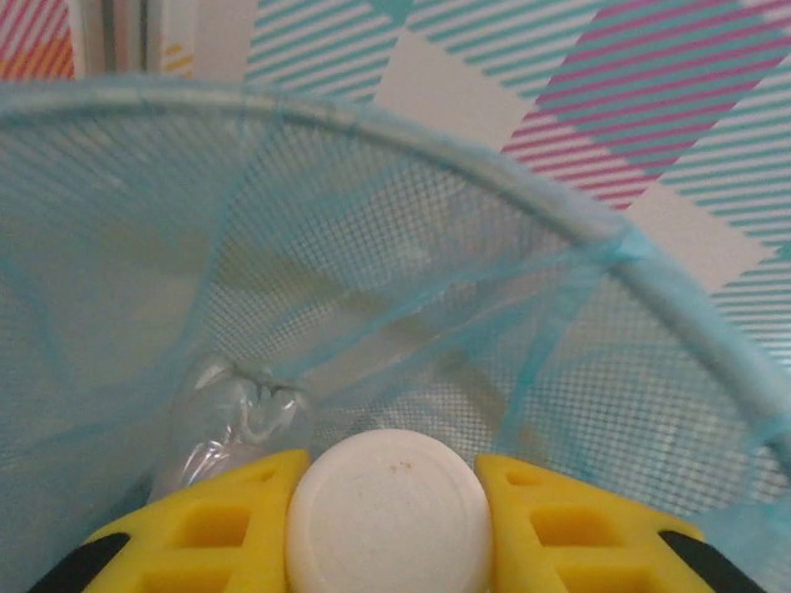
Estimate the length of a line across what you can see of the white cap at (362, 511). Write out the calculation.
Actual size ≈ 2.9 cm
Edge pixels: (288, 511), (488, 511)
Size in pixels = 488 − 288 = 200 px
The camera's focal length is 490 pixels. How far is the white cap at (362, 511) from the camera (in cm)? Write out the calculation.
Distance = focal length × actual size / size in pixels = 490 × 2.9 / 200 = 7.1 cm
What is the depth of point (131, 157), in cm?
13.1
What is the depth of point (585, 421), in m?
0.186
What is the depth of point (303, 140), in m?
0.153
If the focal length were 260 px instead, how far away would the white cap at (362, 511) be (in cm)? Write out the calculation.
Distance = focal length × actual size / size in pixels = 260 × 2.9 / 200 = 3.8 cm
